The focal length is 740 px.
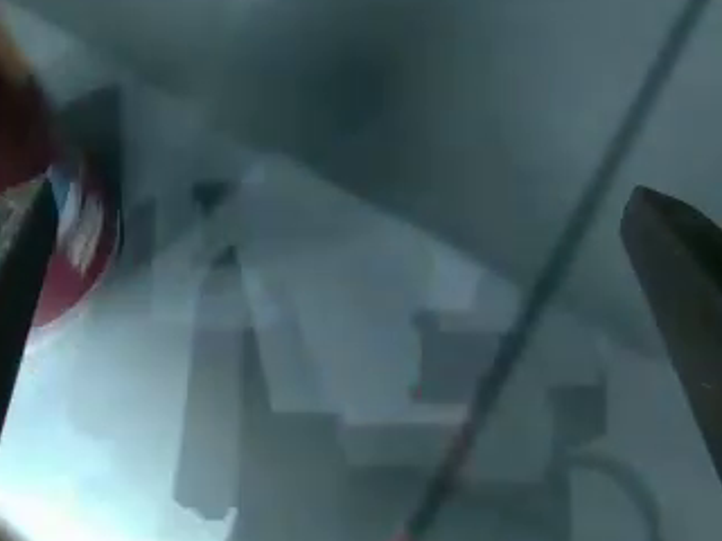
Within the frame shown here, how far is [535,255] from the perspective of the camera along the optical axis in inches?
8.83

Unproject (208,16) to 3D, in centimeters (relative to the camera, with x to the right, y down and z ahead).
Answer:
(-5.5, -9.0, 25.1)

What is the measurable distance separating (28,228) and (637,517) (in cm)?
16.8

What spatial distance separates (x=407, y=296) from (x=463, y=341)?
0.020 m

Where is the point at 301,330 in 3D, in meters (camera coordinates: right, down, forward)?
(-0.018, 0.017, 0.211)

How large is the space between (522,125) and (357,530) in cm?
13.5

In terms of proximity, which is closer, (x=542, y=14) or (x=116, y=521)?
(x=116, y=521)

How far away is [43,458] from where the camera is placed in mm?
194

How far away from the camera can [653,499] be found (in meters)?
0.201

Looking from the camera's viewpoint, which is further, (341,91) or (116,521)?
(341,91)

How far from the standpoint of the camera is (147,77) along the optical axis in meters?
0.241

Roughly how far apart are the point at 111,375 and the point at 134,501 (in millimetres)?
35

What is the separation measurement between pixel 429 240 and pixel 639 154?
2.94 inches

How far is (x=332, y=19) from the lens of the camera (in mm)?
253

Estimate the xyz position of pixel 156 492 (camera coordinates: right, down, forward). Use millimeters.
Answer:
(-54, 58, 192)

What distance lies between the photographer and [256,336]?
0.210 m

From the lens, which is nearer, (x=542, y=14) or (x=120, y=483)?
(x=120, y=483)

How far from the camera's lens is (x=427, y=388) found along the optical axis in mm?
207

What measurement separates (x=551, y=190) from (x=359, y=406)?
91 millimetres

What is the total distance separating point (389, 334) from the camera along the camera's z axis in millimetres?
213

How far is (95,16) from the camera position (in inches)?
9.85
